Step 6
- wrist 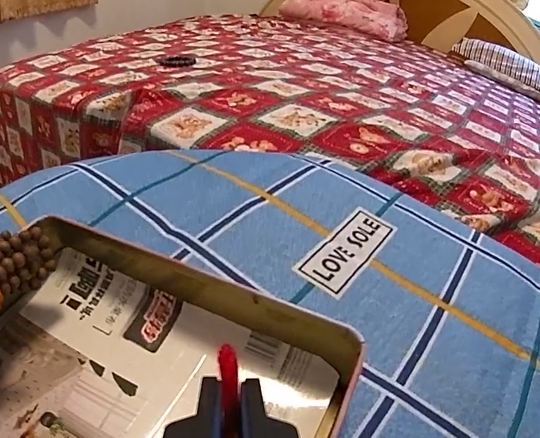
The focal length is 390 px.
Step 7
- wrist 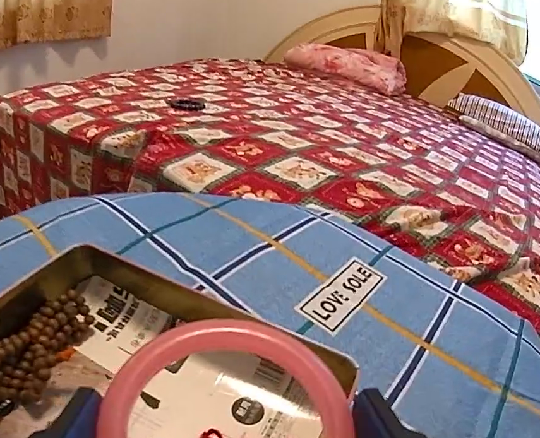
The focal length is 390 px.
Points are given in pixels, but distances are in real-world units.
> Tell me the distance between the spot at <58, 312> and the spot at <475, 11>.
230 cm
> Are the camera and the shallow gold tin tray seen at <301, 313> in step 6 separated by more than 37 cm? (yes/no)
No
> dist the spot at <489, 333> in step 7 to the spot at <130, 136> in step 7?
58 cm
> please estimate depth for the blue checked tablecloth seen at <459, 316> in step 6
23 cm
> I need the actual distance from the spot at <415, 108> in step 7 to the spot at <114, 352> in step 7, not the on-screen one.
175 cm
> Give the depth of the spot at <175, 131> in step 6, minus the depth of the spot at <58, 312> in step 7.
26 cm
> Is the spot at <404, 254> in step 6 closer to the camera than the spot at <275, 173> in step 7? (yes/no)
Yes
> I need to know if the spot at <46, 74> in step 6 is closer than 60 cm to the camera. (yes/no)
No
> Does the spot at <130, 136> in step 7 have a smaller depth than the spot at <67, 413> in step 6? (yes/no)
No
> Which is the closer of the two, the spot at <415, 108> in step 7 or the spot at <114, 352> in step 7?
The spot at <114, 352> in step 7
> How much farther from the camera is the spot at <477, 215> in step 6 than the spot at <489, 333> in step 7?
6 cm
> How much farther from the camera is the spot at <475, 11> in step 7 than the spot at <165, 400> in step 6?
152 cm
